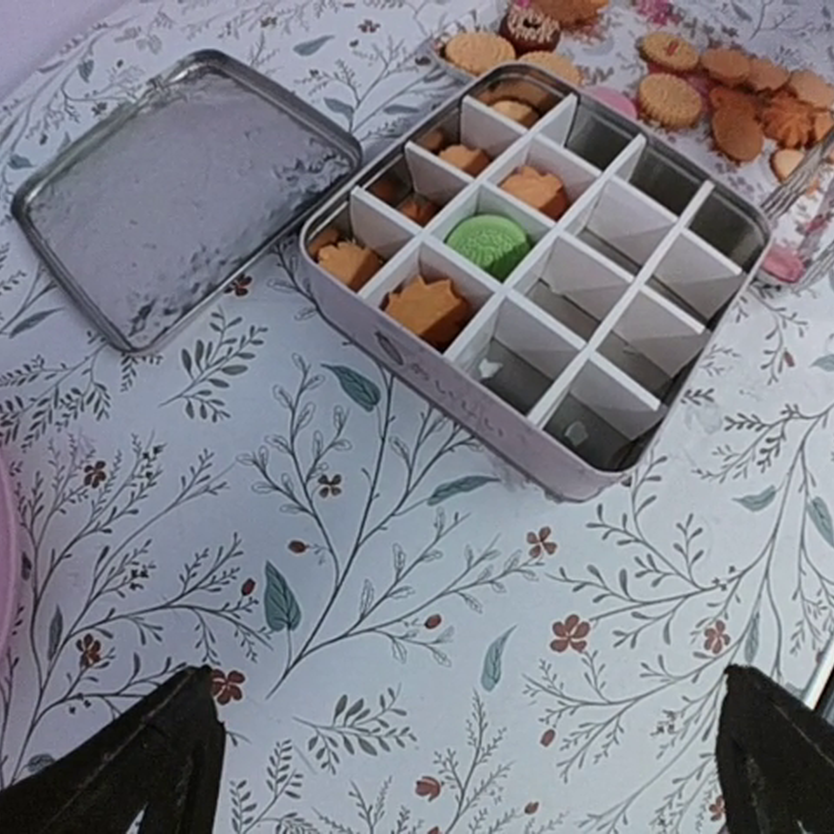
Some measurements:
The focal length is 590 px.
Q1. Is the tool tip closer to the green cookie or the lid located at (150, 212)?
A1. The green cookie

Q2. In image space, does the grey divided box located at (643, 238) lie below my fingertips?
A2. No

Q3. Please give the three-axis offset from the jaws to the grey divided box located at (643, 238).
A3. 9.3 centimeters to the right / 4.1 centimeters up / 24.7 centimeters forward

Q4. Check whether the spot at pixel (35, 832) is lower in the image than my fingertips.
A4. Yes

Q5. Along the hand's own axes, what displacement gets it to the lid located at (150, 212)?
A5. 19.2 centimeters to the left / 6.1 centimeters up / 26.7 centimeters forward

